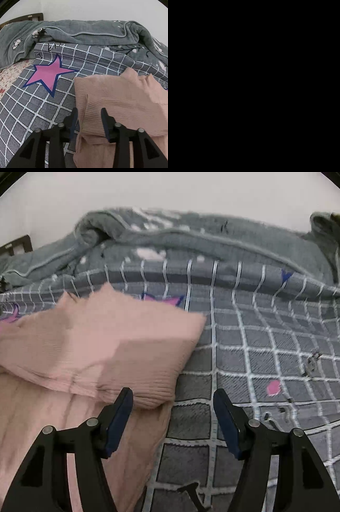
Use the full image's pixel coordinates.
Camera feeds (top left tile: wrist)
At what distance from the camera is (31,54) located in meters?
0.31

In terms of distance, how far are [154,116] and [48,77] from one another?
0.978 ft

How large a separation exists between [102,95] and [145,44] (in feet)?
1.02

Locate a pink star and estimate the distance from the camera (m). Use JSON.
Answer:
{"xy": [49, 75], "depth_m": 0.221}

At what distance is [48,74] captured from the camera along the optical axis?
0.731ft

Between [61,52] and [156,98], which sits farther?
[61,52]

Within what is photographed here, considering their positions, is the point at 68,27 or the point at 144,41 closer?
the point at 144,41

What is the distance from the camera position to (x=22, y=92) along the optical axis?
17.6cm

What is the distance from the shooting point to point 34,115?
0.444ft

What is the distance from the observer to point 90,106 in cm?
13.1

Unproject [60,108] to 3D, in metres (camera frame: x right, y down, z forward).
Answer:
(-0.050, 0.050, 0.153)

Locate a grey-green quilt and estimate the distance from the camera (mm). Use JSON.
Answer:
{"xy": [84, 32], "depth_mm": 256}

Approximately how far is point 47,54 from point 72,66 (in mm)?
113

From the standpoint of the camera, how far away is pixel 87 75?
0.767ft

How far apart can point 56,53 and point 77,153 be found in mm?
287

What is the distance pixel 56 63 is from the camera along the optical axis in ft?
0.90

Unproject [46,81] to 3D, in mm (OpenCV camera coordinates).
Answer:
(-103, -8, 202)

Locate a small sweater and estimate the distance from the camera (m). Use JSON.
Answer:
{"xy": [129, 103], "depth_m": 0.148}

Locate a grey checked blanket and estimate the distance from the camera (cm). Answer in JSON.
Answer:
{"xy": [25, 110], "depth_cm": 14.1}

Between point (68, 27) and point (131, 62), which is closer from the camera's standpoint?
point (131, 62)

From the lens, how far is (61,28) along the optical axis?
0.882 ft
